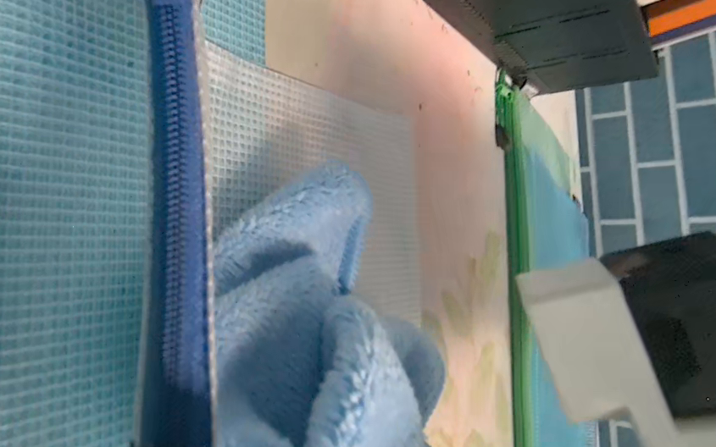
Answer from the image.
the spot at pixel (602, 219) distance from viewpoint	81 cm
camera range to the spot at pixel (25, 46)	11 cm
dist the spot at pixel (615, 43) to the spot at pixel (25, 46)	40 cm
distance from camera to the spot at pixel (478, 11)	35 cm
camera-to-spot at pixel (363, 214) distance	20 cm
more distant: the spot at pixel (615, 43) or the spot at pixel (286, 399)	the spot at pixel (615, 43)
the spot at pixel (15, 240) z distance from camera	11 cm
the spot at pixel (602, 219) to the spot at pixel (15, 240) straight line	79 cm
